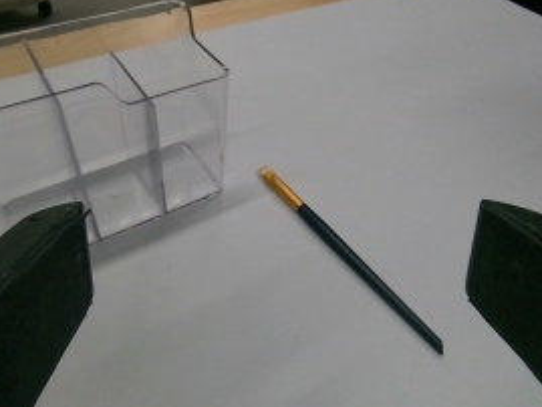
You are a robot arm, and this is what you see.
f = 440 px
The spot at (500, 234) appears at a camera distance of 9 cm.
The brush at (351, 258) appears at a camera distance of 25 cm.
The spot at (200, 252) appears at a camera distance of 25 cm.
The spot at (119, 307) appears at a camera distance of 22 cm.
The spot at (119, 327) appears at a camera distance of 21 cm.
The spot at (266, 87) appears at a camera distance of 37 cm.
